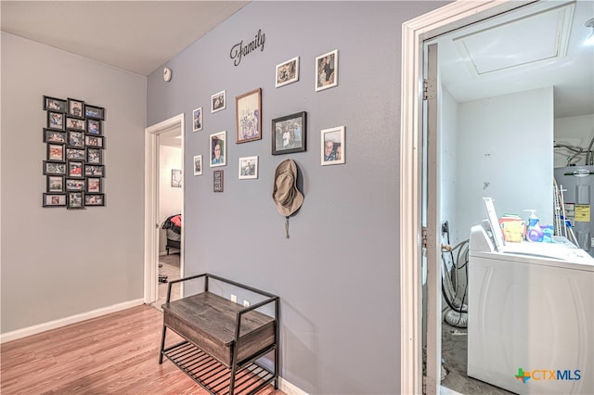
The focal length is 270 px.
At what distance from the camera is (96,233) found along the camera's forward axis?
2.84 metres

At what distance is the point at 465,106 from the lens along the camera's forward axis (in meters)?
3.16

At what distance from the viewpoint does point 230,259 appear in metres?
2.13

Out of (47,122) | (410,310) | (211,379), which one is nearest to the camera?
(410,310)

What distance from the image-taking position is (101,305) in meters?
2.87

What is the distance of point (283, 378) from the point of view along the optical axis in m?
1.74

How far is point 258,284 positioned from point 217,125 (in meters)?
1.32

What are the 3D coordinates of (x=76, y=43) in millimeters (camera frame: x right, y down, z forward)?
(-2028, -1422, 2479)

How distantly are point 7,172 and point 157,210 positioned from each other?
130 centimetres

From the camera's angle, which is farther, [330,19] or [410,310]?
[330,19]

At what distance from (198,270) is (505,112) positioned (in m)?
3.56

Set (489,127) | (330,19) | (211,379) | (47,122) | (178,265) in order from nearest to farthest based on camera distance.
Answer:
(330,19) < (211,379) < (47,122) < (489,127) < (178,265)

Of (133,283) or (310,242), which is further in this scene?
(133,283)

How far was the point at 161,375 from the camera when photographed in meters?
1.89

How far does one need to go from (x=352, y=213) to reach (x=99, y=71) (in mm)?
3098

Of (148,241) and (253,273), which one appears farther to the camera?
(148,241)

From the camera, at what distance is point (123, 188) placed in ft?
9.91

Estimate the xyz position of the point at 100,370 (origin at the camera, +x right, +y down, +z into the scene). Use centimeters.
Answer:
(-142, 125, 195)

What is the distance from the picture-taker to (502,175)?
2947 mm

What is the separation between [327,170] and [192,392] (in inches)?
64.6

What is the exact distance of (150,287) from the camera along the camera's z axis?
125 inches

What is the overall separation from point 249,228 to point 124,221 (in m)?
1.92

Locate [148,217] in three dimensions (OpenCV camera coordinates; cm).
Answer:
(-175, 23, 317)
